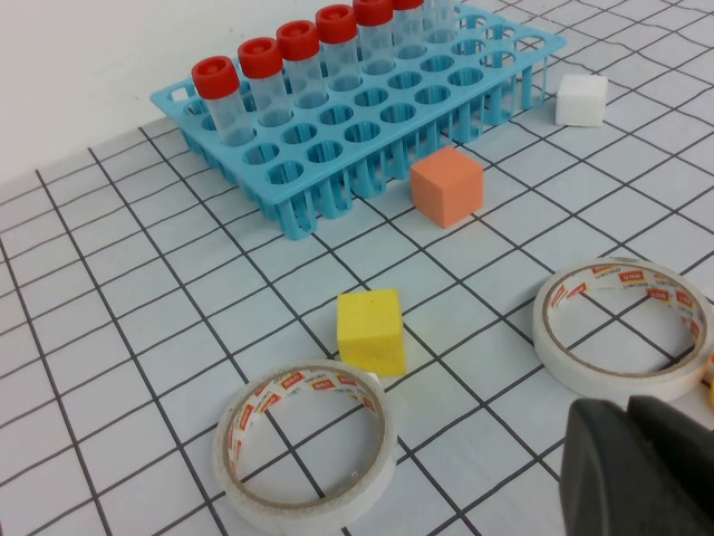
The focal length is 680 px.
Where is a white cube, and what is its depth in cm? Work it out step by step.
Location: (580, 99)
Endpoints: (579, 127), (583, 74)
Apparent span = sqrt((583 - 579)^2 + (127 - 74)^2) = 53 px
Physical span: about 4.0 cm
Distance from the camera = focal length * physical span / apparent span = 680 * 4.0 / 53 = 51.3 cm
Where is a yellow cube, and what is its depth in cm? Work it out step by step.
Location: (370, 328)
Endpoints: (367, 290), (373, 371)
Apparent span = sqrt((373 - 367)^2 + (371 - 290)^2) = 81 px
Physical span: about 4.5 cm
Distance from the camera = focal length * physical span / apparent span = 680 * 4.5 / 81 = 37.8 cm
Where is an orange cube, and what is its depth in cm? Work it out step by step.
Location: (446, 185)
Endpoints: (415, 204), (482, 167)
Apparent span = sqrt((482 - 415)^2 + (204 - 167)^2) = 77 px
Physical span: about 5.4 cm
Distance from the camera = focal length * physical span / apparent span = 680 * 5.4 / 77 = 47.7 cm
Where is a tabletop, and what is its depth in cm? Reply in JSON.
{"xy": [135, 324], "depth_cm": 43.7}
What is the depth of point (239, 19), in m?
0.636
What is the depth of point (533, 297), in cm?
40.7
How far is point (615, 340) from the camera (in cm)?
37.5
